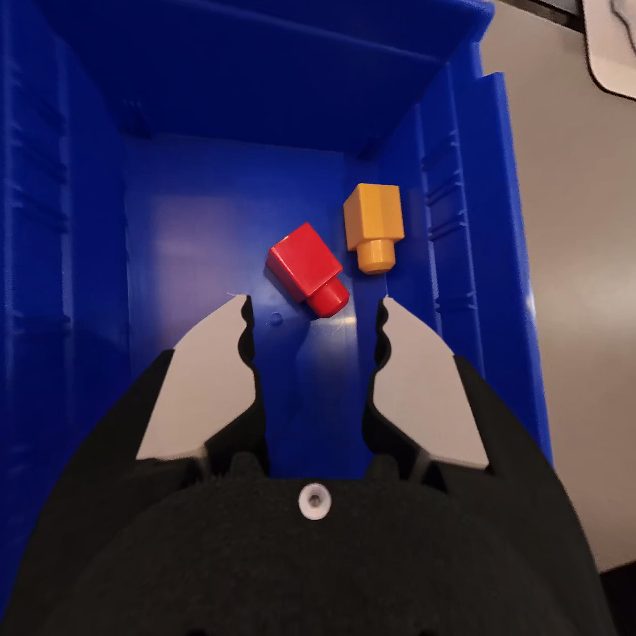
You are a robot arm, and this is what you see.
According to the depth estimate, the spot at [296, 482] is 5.2 cm from the camera.
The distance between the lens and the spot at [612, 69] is 31.4 cm.
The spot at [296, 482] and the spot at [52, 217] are 14.6 cm apart.
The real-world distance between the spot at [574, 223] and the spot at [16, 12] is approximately 43.1 cm.
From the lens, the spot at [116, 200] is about 16.2 cm away.
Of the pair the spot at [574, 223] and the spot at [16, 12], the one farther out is the spot at [574, 223].
